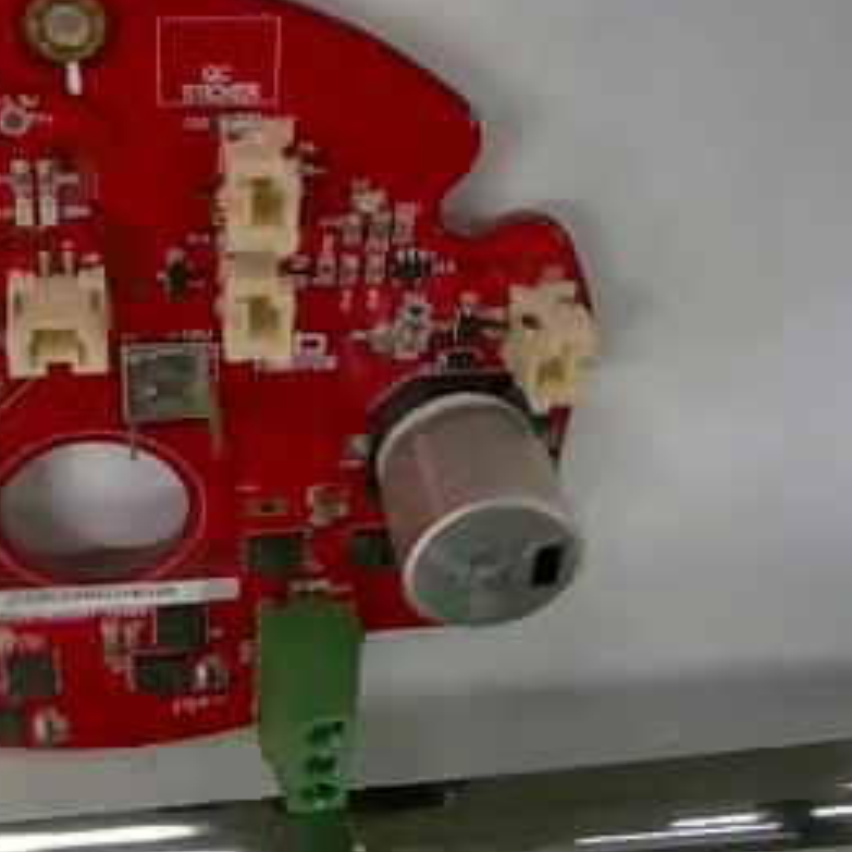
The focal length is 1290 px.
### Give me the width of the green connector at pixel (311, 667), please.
10 mm

